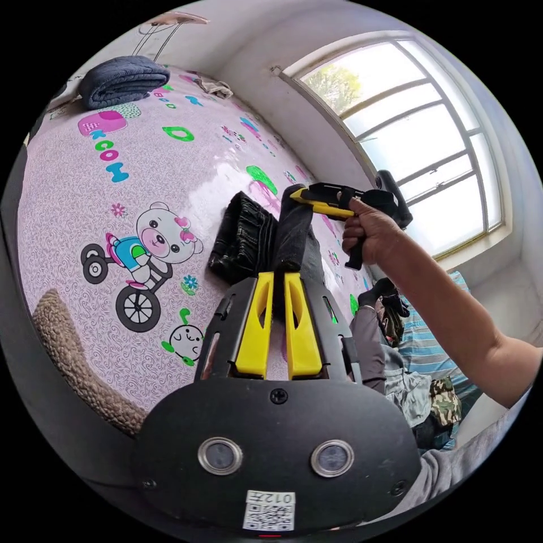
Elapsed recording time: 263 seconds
the depth at the surface at x=282, y=368? Round it. Answer: 0.22 m
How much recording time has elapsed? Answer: The elapsed recording time is 263 seconds.
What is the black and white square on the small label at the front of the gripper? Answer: It is a QR code.
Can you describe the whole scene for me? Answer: A fisheye view looks past a black and yellow gripper over a light pink surface printed with cartoons, in a room with a large window. A bare arm reaches in from the right, holding a black and yellow device. A dark folded blanket lies at the far end, and clothes or fabrics are piled on the right.
How far from the camera would you say the surface at x=400, y=322 is? Round it. Answer: 0.82 m
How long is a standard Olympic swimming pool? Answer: A standard Olympic swimming pool is 50 metres long.
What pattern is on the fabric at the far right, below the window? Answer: Blue stripes
which of the surface at x=152, y=354 and the surface at x=202, y=184 does the camera see from farther away Answer: the surface at x=202, y=184
Tell me the distance from the viewpoint to the point at pixel x=249, y=237. Round it. Answer: 0.22 m
